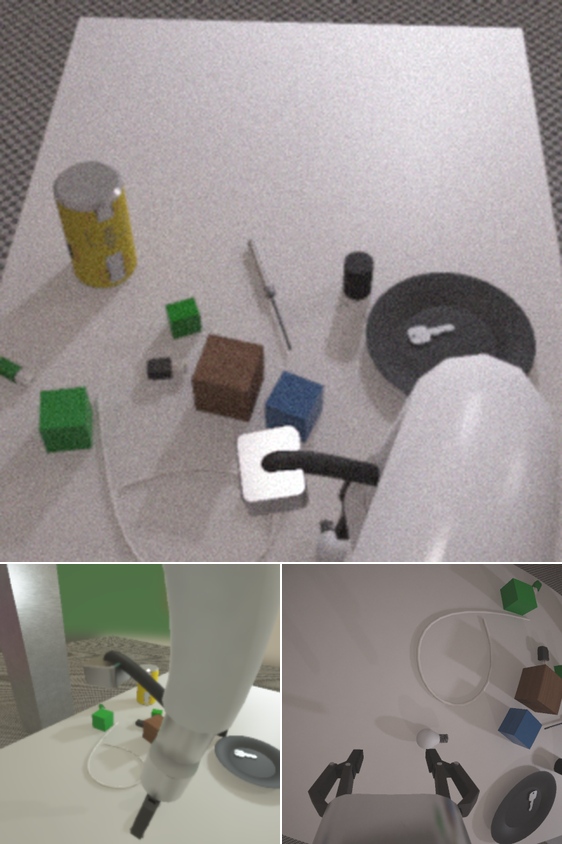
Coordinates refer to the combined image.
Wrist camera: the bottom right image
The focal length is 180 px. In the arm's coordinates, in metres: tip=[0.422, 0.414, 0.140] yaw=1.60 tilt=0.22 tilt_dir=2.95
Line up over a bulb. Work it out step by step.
Bulb: pixel (430, 739)
Spot straight below the gripper: (393, 742)
Error right in the picture ~ 0.042 m
Error up in the picture ~ 0.010 m
Picture right, in the arm's axes = (cos(yaw), sin(yaw)) = (cos(1.60), sin(1.60)) = (-0.029, 1.000)
Picture up, in the arm's axes = (-sin(yaw), cos(yaw)) = (-1.000, -0.029)
Move = error right * picture right + error up * picture up = 0.042 * (-0.029, 1.000) + 0.010 * (-1.000, -0.029) = (-0.011, 0.042) m
Goal = tip + move = (0.422, 0.414) + (-0.011, 0.042) = (0.411, 0.456) m
Distance to move = sqrt((-0.011)**2 + 0.042**2) = 0.043 m
Lined up to begin with (within 0.02 m)? 0.043 >= 0.02, so no
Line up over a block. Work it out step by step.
Block: pixel (540, 689)
Spot straight below the gripper: (393, 742)
Error right in the picture ~ 0.186 m
Error up in the picture ~ 0.071 m
Picture right, in the arm's axes = (cos(yaw), sin(yaw)) = (cos(1.60), sin(1.60)) = (-0.029, 1.000)
Picture up, in the arm's axes = (-sin(yaw), cos(yaw)) = (-1.000, -0.029)
Move = error right * picture right + error up * picture up = 0.186 * (-0.029, 1.000) + 0.071 * (-1.000, -0.029) = (-0.076, 0.184) m
Goal = tip + move = (0.422, 0.414) + (-0.076, 0.184) = (0.346, 0.598) m
Distance to move = sqrt((-0.076)**2 + 0.184**2) = 0.199 m
Lined up to begin with (within 0.02 m)? 0.199 >= 0.02, so no
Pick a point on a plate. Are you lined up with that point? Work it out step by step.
Plate: pixel (517, 806)
Spot straight below the gripper: (393, 742)
Error right in the picture ~ 0.218 m
Error up in the picture ~ -0.131 m
Picture right, in the arm's axes = (cos(yaw), sin(yaw)) = (cos(1.60), sin(1.60)) = (-0.029, 1.000)
Picture up, in the arm's axes = (-sin(yaw), cos(yaw)) = (-1.000, -0.029)
Move = error right * picture right + error up * picture up = 0.218 * (-0.029, 1.000) + (-0.131) * (-1.000, -0.029) = (0.125, 0.222) m
Goal = tip + move = (0.422, 0.414) + (0.125, 0.222) = (0.547, 0.636) m
Distance to move = sqrt(0.125**2 + 0.222**2) = 0.255 m
Lined up (within 0.02 m)? 0.255 >= 0.02, so no
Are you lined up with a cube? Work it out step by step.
Cube: pixel (520, 727)
Spot straight below the gripper: (393, 742)
Error right in the picture ~ 0.163 m
Error up in the picture ~ 0.021 m
Picture right, in the arm's axes = (cos(yaw), sin(yaw)) = (cos(1.60), sin(1.60)) = (-0.029, 1.000)
Picture up, in the arm's axes = (-sin(yaw), cos(yaw)) = (-1.000, -0.029)
Move = error right * picture right + error up * picture up = 0.163 * (-0.029, 1.000) + 0.021 * (-1.000, -0.029) = (-0.026, 0.162) m
Goal = tip + move = (0.422, 0.414) + (-0.026, 0.162) = (0.396, 0.576) m
Distance to move = sqrt((-0.026)**2 + 0.162**2) = 0.164 m
Lined up (within 0.02 m)? 0.164 >= 0.02, so no
